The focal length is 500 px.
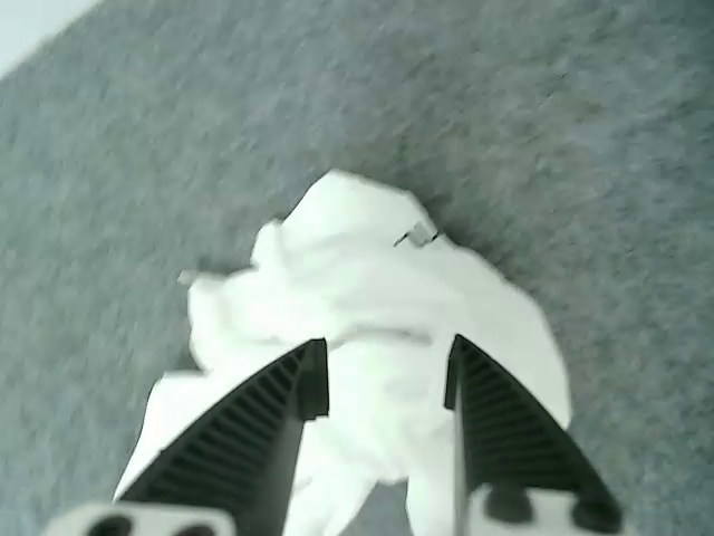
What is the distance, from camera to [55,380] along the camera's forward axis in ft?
1.069

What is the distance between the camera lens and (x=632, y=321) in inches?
11.00

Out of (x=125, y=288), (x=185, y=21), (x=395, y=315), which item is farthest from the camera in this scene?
(x=185, y=21)

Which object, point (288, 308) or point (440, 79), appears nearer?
point (288, 308)

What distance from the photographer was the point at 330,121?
1.090 feet

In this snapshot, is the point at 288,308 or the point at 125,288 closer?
the point at 288,308

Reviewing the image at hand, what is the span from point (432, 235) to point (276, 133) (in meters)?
0.128

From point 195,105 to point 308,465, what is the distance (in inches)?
9.77

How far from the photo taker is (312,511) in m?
0.285

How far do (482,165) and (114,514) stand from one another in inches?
11.05

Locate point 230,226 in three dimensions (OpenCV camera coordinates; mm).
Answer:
(-81, -28, 329)

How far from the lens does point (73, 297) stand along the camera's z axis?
0.336 meters

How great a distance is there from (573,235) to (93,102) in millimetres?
340

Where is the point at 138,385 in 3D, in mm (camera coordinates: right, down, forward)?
(-135, 73, 316)

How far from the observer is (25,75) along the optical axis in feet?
1.251

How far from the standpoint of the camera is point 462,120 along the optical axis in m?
0.318

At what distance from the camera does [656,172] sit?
293 mm

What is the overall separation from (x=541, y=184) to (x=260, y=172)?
0.177 meters

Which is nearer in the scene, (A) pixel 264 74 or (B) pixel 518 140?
(B) pixel 518 140

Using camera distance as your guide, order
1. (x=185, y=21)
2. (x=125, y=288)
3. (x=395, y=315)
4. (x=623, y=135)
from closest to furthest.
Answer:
(x=395, y=315)
(x=623, y=135)
(x=125, y=288)
(x=185, y=21)

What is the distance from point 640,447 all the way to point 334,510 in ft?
0.554

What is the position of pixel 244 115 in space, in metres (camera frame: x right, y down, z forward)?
(-0.075, -0.104, 0.344)

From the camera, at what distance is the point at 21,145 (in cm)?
36.8
